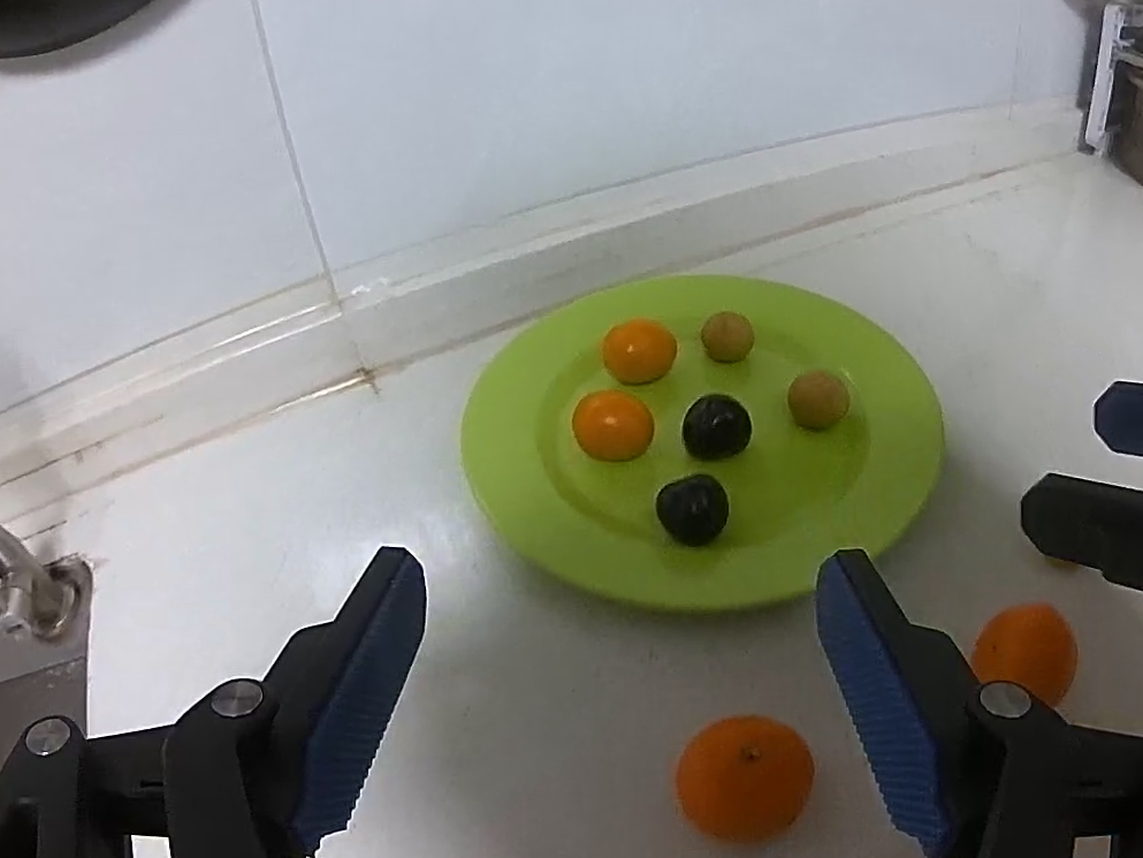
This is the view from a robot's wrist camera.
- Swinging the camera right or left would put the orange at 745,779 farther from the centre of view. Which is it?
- Left.
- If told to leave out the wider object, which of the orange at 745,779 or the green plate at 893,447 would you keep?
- The orange.
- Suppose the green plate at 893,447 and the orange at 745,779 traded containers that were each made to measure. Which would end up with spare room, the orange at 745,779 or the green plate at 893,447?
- The orange.
